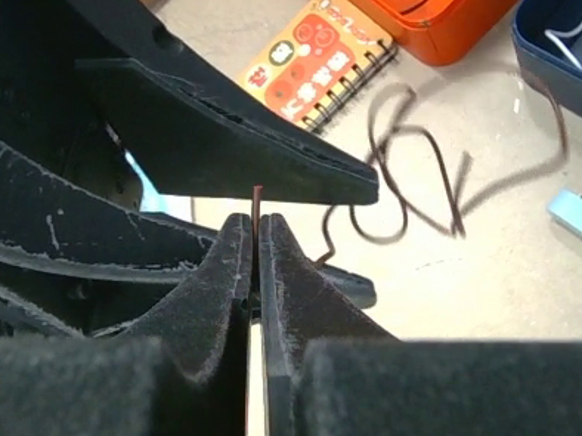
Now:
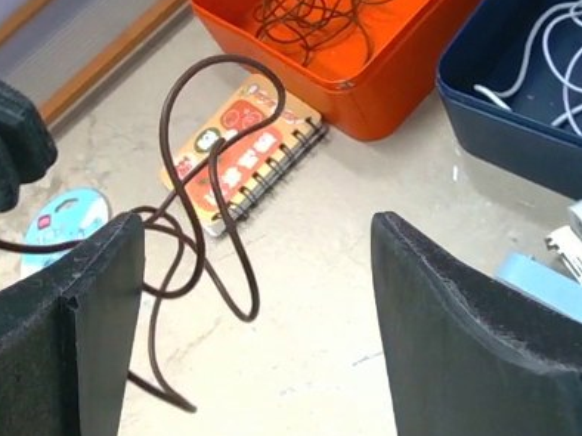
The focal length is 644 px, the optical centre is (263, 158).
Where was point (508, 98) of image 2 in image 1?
[573, 38]
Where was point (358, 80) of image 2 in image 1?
[435, 20]
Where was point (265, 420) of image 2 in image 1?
hidden
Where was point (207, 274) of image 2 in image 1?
hidden
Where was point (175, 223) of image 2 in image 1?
hidden
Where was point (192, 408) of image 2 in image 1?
hidden
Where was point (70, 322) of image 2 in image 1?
on the gripper
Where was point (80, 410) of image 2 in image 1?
on the gripper
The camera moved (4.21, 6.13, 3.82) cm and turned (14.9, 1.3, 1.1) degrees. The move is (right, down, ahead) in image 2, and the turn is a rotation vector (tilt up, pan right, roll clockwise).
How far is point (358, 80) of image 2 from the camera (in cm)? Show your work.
In image 1: (435, 20)
Lens distortion: small
With the camera's turn undone = (435, 20) rotated by (-14.9, -1.3, -1.1) degrees = (415, 187)
Shift in y = 187 − 80 = 107 px
Pixels from centre = 187 − 158 = 29 px
Depth = (focal length × move down − pixels from centre × move ahead) ÷ shift = (644 × 6.13 − 29 × 3.82) ÷ 107 = (3947.72 − 110.78) ÷ 107 = 3836.94 ÷ 107 = 35.9 cm
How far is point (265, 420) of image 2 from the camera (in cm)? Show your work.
In image 1: hidden, so can't triangulate
Depth ≈ 34.2 cm
